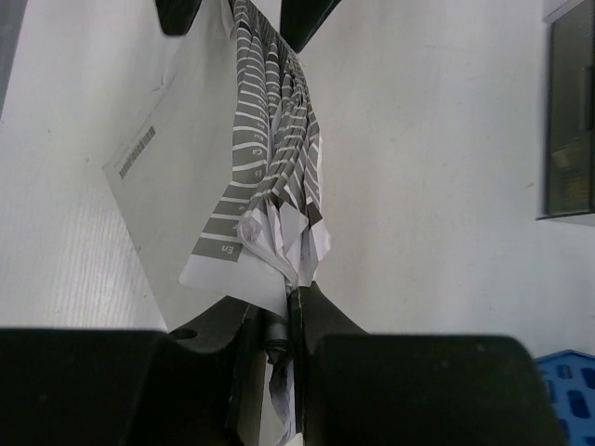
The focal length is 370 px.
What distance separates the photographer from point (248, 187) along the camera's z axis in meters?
0.115

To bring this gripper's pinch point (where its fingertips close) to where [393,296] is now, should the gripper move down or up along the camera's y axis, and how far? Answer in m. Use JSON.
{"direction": "down", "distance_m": 0.052}

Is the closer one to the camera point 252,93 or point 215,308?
point 215,308

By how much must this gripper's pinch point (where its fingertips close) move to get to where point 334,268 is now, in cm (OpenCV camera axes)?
(4.1, 2.2, 20.3)

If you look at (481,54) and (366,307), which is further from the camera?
(481,54)

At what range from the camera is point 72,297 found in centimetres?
29.7

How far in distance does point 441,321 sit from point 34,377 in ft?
1.292

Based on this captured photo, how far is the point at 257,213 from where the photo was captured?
104 mm

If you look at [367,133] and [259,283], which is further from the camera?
[367,133]

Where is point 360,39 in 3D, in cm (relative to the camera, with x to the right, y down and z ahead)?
(6.6, -19.8, 38.0)

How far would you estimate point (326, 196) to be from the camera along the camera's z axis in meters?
0.354

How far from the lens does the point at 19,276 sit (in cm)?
28.9

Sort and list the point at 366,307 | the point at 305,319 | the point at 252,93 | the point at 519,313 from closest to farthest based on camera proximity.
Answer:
the point at 305,319
the point at 252,93
the point at 366,307
the point at 519,313

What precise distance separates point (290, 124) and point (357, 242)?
0.240 m

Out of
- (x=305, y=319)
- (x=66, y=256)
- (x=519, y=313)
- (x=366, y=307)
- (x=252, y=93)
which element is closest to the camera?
(x=305, y=319)

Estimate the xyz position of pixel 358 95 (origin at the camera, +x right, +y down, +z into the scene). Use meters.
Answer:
(0.062, -0.137, 0.373)

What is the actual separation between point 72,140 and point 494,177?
1.392 feet

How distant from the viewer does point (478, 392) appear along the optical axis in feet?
0.101

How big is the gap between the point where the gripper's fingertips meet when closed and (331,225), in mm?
209

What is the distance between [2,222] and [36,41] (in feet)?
0.511

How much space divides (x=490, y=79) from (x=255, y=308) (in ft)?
1.442

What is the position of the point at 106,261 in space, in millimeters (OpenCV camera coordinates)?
(-161, 28, 305)

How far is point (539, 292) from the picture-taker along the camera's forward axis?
0.409 m

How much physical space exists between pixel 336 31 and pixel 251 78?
283 millimetres

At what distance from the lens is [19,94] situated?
299 mm

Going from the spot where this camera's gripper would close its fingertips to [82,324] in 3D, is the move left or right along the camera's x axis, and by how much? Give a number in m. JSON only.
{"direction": "left", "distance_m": 0.171}

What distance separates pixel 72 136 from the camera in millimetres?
306
